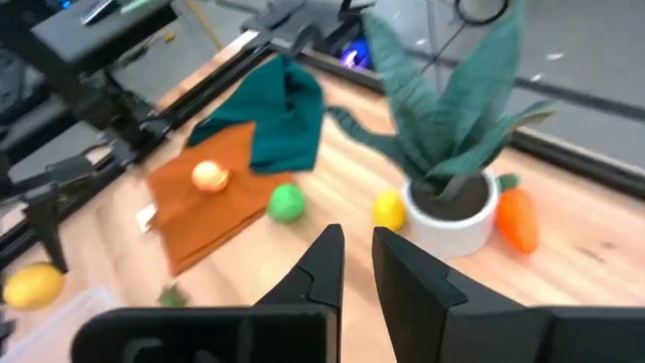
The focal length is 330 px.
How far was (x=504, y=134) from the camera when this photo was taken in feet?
0.765

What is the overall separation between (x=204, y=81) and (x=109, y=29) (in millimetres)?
329

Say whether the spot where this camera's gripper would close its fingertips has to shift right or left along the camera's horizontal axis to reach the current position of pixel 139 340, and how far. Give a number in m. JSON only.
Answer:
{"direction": "left", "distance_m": 0.031}

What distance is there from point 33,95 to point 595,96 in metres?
2.048

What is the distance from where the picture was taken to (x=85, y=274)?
0.554 metres

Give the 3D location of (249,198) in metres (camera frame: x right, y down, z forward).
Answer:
(-0.113, 0.021, 0.529)

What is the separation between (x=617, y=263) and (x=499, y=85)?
23.4 cm

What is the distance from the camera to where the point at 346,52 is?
1.189m

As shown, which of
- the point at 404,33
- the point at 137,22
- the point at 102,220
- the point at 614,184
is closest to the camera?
the point at 614,184

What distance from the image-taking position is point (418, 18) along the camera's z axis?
84.88 inches

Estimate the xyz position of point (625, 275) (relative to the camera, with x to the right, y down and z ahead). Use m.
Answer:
(0.297, 0.088, 0.315)

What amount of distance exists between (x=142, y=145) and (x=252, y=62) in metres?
0.312

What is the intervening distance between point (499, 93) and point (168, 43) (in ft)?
12.450

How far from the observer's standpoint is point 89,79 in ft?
1.916

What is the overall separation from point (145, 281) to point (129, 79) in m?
3.291

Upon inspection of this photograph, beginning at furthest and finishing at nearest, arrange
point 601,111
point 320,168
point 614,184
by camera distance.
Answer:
1. point 601,111
2. point 320,168
3. point 614,184

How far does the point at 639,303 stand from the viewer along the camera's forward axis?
0.300m

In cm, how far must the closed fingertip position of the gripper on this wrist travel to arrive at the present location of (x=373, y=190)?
36.4

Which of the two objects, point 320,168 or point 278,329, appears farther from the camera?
point 320,168

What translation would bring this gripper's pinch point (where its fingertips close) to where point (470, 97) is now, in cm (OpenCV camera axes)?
(10.8, -8.8, 14.8)

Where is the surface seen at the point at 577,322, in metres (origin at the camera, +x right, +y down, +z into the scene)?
(0.029, 0.015, 0.036)

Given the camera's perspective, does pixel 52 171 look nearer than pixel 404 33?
Yes

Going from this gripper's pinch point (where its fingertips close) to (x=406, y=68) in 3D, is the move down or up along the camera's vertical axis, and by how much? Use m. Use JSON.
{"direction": "up", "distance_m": 0.122}

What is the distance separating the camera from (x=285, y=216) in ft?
1.505

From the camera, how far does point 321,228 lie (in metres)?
0.458

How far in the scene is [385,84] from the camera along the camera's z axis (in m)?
0.292

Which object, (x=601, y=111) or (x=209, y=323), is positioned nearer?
(x=209, y=323)
